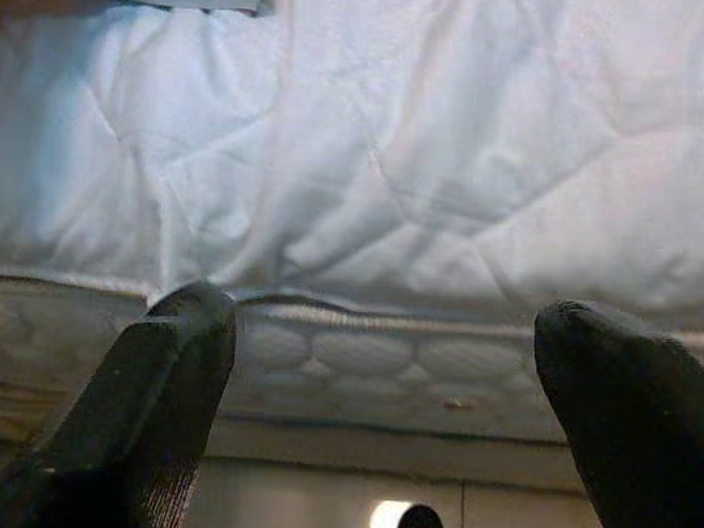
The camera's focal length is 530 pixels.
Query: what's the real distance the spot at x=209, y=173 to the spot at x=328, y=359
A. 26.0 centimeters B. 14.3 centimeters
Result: B.
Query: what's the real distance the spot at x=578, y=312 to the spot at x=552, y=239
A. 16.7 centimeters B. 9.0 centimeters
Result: A.
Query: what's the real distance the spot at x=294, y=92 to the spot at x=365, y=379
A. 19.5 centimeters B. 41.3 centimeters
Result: A.
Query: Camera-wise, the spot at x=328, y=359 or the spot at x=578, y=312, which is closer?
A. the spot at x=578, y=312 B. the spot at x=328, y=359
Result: A.
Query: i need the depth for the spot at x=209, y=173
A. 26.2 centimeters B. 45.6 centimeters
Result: A.
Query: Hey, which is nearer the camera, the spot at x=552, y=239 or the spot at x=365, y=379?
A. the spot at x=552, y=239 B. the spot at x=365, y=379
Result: A.
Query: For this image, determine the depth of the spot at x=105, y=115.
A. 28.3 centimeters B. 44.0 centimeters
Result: A.
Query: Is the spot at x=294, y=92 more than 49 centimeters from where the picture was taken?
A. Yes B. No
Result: B.
